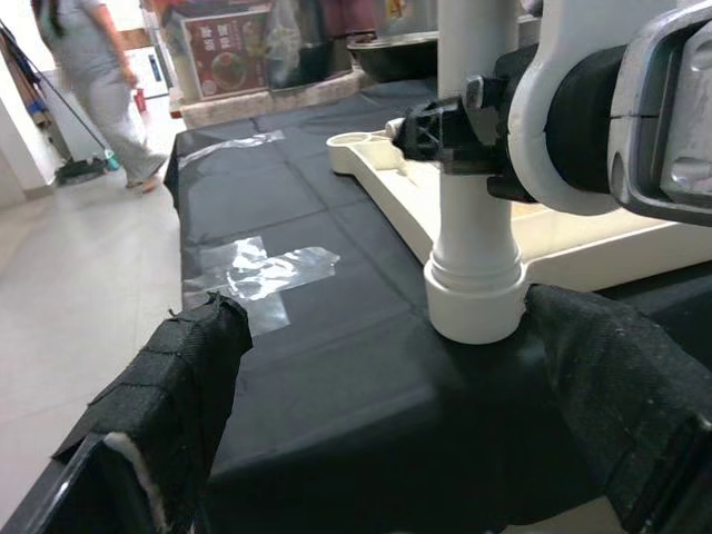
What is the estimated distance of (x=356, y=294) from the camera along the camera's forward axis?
33.4 centimetres

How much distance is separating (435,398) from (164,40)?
1302mm

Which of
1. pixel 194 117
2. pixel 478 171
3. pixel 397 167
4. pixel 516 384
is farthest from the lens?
pixel 194 117

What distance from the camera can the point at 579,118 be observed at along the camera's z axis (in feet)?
0.444

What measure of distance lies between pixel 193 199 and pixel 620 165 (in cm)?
52.2

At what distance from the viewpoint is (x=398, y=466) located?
242mm

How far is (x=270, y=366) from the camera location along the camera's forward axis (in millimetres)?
277

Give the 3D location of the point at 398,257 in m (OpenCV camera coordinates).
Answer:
(0.032, -0.010, 0.373)

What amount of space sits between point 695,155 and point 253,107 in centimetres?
124.8

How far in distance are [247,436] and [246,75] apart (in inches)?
46.66

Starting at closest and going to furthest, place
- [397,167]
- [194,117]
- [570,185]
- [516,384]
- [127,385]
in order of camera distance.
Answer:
[127,385], [570,185], [516,384], [397,167], [194,117]

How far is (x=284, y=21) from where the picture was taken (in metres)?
1.203

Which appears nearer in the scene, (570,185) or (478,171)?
(570,185)

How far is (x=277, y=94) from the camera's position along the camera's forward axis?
1228 millimetres

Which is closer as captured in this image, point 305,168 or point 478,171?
point 478,171

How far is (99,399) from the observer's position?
0.066 metres

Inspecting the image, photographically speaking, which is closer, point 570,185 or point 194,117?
point 570,185

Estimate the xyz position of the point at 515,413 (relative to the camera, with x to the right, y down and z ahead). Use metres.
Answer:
(0.087, 0.081, 0.254)

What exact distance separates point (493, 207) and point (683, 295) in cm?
15.6

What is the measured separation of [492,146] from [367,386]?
143 mm

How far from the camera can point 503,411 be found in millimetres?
252

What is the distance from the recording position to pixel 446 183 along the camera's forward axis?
0.227 m

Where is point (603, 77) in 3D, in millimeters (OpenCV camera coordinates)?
(68, -54, 126)
